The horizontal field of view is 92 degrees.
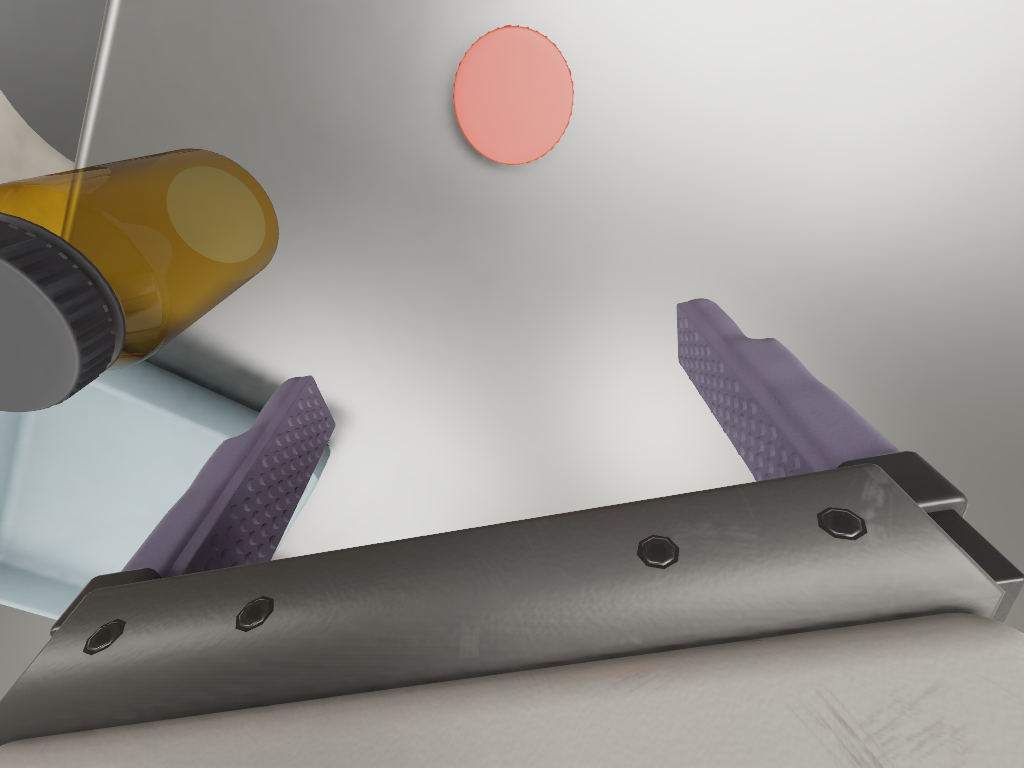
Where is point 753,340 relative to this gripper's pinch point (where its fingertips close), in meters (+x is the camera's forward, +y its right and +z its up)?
(-0.037, 0.062, 0.005)

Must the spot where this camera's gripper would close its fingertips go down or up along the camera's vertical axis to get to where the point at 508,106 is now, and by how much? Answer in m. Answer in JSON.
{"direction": "up", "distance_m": 0.120}

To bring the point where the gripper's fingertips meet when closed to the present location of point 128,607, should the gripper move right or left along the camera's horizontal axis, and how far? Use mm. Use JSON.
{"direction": "left", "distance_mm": 47}

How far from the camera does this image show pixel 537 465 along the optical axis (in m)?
0.350

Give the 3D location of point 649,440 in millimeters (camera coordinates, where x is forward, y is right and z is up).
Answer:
(341, 95, -39)

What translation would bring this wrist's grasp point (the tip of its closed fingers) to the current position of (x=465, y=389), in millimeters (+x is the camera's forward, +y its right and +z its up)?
(164, -25, -9)

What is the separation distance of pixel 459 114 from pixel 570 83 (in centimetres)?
5.1

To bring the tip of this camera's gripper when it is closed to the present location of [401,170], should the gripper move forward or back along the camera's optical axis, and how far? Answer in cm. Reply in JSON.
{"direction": "forward", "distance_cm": 9.6}

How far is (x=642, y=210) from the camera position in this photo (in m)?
0.262

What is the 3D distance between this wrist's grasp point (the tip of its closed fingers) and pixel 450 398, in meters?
0.171

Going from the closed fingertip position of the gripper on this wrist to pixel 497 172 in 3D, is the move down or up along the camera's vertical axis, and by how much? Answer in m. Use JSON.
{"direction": "up", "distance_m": 0.102}

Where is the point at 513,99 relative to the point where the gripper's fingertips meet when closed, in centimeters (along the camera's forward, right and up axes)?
(6.8, 0.6, 12.2)

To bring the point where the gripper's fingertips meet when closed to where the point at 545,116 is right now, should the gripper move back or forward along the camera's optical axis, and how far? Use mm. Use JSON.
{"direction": "forward", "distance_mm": 71}

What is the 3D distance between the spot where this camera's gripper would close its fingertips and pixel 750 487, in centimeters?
9.8

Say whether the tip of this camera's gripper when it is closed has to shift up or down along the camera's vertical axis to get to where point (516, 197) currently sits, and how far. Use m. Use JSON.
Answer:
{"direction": "up", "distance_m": 0.092}

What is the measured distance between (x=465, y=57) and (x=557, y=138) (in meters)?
0.052

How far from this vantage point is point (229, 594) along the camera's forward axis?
0.065 meters

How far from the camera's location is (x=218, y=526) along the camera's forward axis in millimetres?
101

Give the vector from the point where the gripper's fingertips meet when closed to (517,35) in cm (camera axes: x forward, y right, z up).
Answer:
(5.6, 0.7, 14.2)

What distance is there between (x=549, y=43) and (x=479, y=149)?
51 mm
